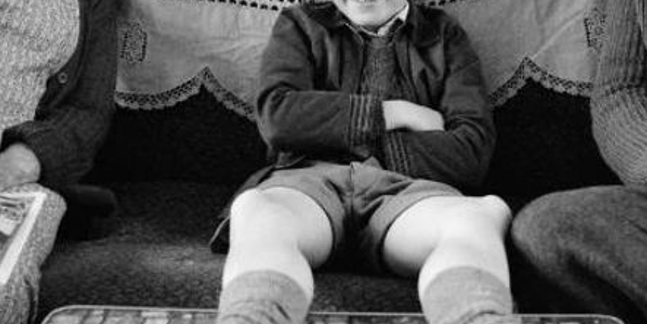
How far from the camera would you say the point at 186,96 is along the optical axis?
86.9 inches

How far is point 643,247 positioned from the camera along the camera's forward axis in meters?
1.67

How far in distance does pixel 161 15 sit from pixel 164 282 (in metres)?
0.65

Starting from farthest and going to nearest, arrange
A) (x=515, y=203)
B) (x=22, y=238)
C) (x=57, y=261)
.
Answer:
(x=515, y=203) → (x=57, y=261) → (x=22, y=238)

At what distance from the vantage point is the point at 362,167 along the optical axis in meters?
1.87

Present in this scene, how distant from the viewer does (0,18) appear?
196cm

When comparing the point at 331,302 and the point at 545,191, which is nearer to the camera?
the point at 331,302

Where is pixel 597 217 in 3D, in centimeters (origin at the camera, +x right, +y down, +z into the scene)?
(38, 8, 171)

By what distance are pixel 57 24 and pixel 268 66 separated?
35 cm

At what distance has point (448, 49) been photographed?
2.06m

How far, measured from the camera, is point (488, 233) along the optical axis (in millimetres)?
1583

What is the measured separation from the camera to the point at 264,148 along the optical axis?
2.22 metres

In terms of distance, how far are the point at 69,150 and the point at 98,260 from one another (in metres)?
0.23

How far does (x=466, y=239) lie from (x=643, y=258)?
268 mm

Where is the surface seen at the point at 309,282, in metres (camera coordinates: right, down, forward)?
(-0.02, 0.14, 1.46)

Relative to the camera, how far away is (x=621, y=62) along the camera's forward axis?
1962 millimetres

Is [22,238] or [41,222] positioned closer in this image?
[22,238]

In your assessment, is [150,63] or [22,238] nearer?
[22,238]

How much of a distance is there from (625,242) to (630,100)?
1.08ft

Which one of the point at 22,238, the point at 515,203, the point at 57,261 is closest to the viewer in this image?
the point at 22,238

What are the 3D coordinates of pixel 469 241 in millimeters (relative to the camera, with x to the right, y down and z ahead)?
(181, 98, 1546)

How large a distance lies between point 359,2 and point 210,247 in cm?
46

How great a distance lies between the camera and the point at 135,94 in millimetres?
2220
